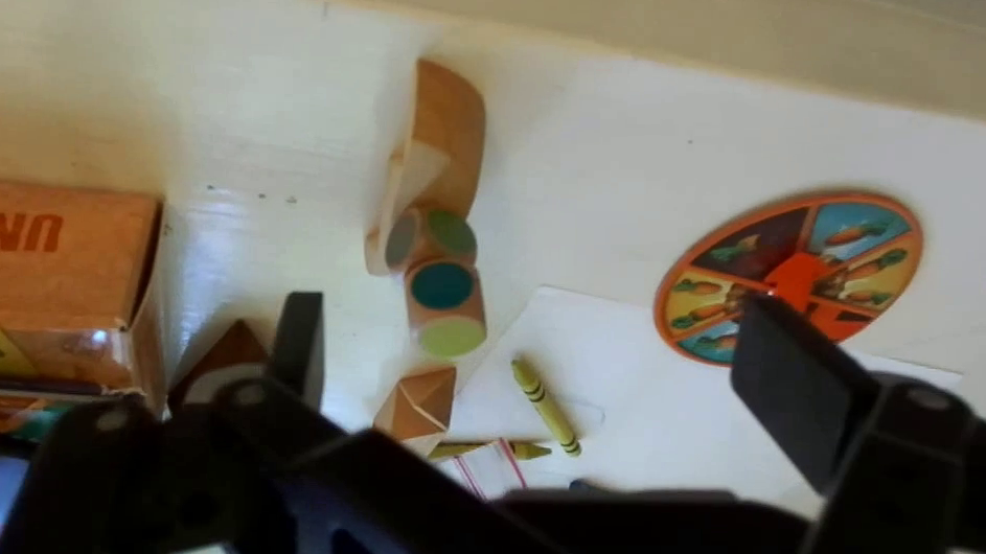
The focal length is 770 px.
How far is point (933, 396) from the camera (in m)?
0.12
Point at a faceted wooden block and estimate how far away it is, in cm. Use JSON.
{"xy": [418, 406], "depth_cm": 30.2}
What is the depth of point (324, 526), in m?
0.09
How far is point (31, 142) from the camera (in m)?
0.22
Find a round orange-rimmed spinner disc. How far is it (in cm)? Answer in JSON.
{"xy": [878, 226], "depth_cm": 25.8}
